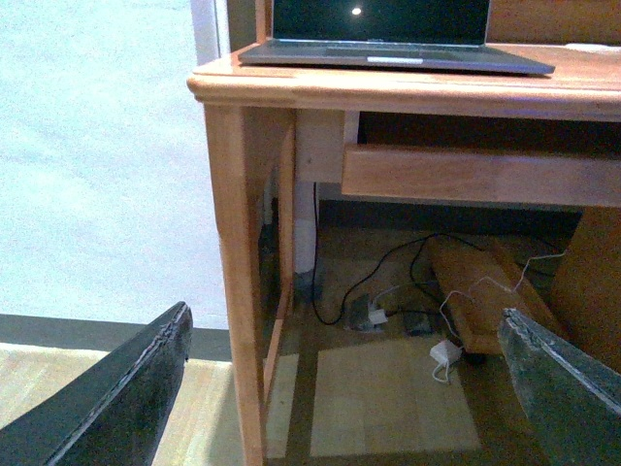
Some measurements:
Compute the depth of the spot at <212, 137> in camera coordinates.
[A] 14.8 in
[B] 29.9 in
A
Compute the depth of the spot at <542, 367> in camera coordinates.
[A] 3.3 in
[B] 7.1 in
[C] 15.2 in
A
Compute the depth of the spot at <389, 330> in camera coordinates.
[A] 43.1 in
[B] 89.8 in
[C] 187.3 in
A
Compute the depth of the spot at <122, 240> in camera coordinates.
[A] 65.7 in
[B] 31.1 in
B
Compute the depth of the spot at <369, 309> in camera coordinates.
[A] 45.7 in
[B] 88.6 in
A
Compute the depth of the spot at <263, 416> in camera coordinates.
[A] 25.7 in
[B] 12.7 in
A
